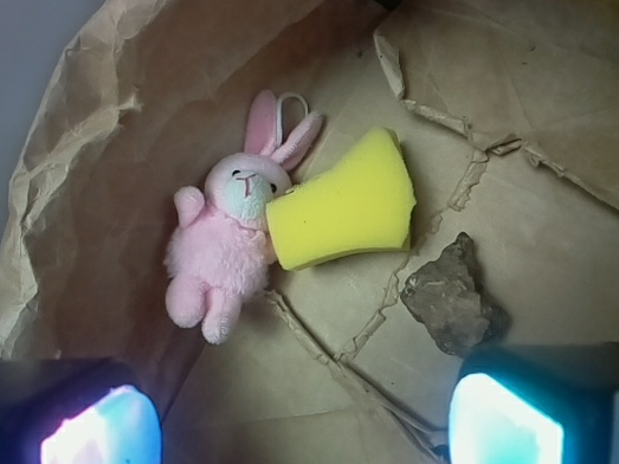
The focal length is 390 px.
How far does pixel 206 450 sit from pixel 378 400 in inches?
3.42

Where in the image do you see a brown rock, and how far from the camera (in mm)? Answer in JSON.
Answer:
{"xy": [453, 301], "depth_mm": 123}

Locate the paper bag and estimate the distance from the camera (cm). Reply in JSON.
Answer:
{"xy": [78, 171], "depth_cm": 11.2}

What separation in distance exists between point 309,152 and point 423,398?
0.113 meters

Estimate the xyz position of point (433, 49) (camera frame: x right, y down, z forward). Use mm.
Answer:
(51, -75, 163)

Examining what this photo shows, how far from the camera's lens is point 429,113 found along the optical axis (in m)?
0.151

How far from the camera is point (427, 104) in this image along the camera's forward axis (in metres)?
0.155

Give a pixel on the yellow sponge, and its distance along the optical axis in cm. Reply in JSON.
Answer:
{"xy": [350, 200], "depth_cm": 13.6}

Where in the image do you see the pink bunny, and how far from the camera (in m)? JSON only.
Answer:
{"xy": [225, 250], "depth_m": 0.149}

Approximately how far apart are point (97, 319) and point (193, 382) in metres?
0.063

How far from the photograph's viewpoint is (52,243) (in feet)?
0.351

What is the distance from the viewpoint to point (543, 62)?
0.151 meters

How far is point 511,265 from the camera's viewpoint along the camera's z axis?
14.3 cm

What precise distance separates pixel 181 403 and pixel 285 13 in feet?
0.571

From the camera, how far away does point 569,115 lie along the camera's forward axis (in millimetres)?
144

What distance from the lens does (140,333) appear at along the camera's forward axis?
165 millimetres

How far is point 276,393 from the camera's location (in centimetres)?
16.5

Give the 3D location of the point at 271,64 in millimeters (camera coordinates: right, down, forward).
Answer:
(-15, -69, 162)
